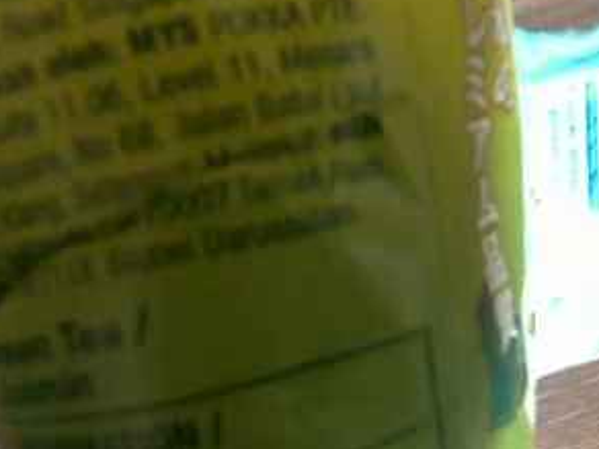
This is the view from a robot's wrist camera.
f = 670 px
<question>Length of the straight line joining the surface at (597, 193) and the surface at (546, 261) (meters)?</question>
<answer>0.029 m</answer>
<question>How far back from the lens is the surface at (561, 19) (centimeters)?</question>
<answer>23.5 cm</answer>
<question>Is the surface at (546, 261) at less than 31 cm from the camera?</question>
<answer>Yes</answer>
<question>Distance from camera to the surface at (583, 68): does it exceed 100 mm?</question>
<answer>Yes</answer>
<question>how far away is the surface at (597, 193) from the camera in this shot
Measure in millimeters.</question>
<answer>221 mm</answer>
